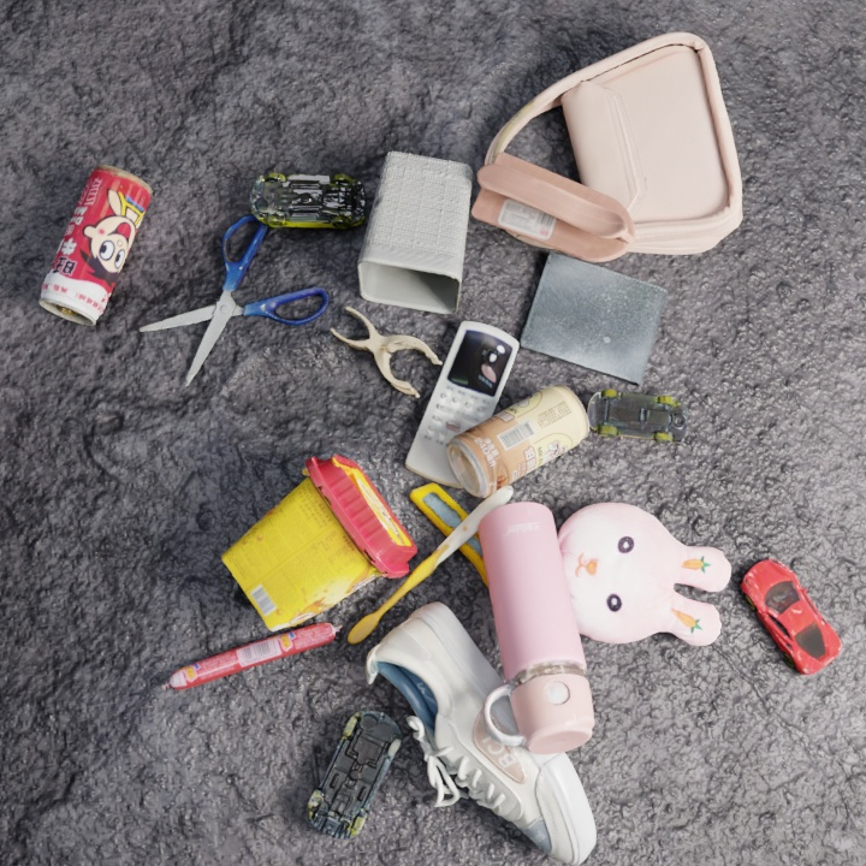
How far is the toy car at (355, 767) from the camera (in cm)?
90.9
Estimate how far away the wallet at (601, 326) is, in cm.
102.0
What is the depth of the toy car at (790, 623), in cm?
97.3
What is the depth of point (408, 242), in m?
0.940
